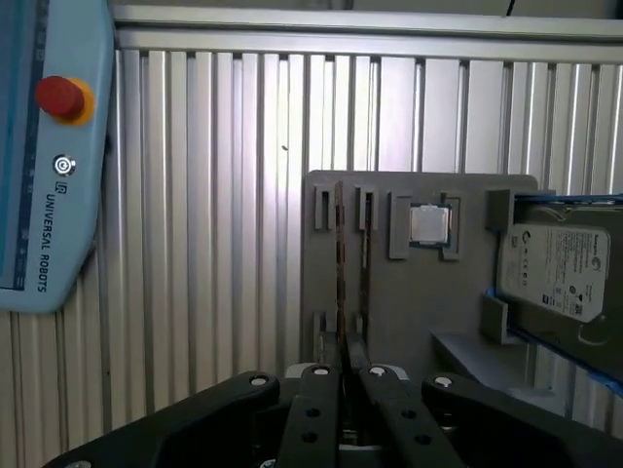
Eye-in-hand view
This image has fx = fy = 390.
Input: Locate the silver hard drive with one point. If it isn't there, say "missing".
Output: <557, 268>
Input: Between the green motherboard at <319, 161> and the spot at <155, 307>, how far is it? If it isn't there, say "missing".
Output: missing
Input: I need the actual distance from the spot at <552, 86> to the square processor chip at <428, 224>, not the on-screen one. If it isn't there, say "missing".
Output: 170 millimetres.
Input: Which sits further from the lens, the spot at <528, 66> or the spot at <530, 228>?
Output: The spot at <528, 66>.
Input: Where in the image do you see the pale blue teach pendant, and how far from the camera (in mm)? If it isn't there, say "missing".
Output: <49, 146>, 298 millimetres
